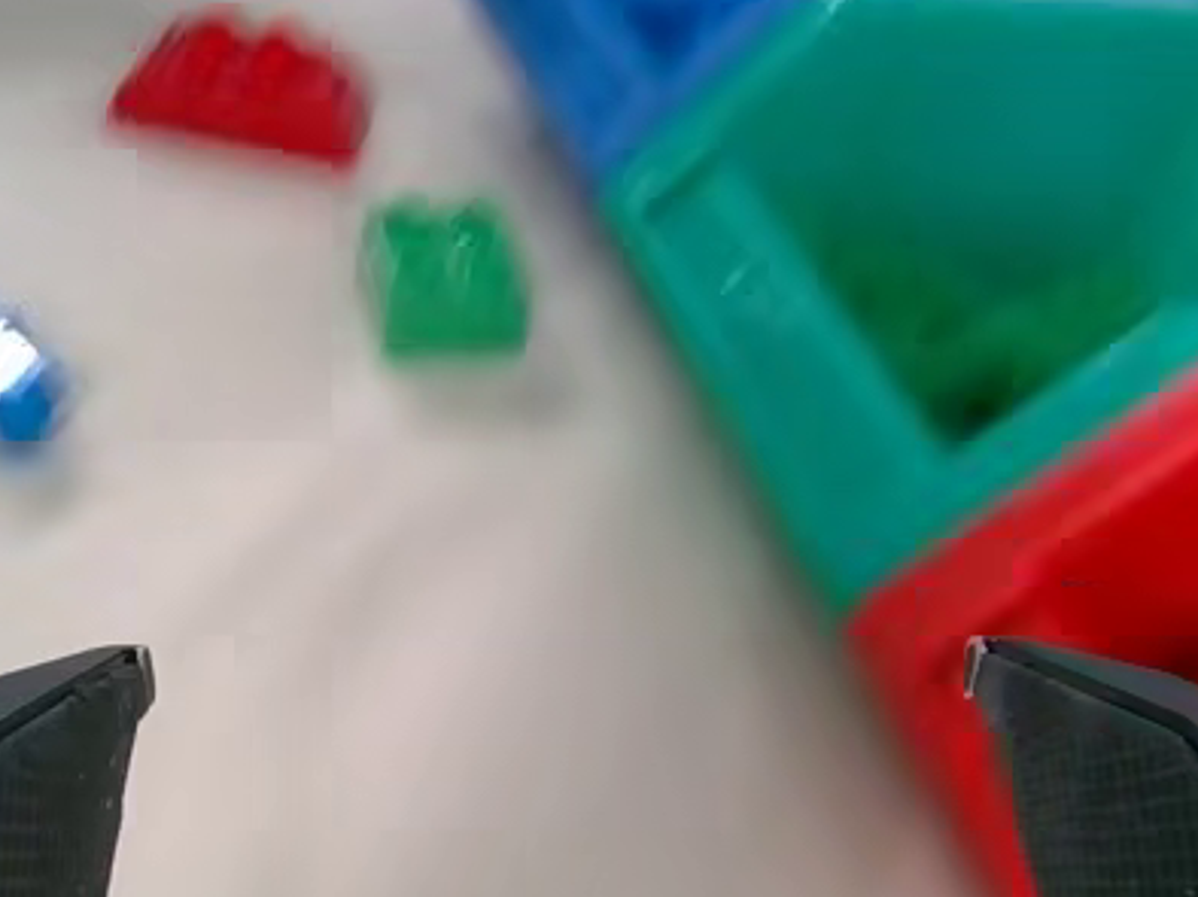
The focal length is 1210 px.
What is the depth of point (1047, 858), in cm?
9.3
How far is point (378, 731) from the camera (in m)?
0.198
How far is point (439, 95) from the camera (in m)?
0.342
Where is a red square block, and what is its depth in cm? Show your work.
Pixel: (232, 83)
Edges: (144, 61), (368, 104)
Size in the image = √((368 - 144)² + (104 - 61)²) = 228 px
Physical size ≈ 5.6 cm
Distance = focal length × physical size / size in the image = 1210 × 5.6 / 228 = 29.7 cm
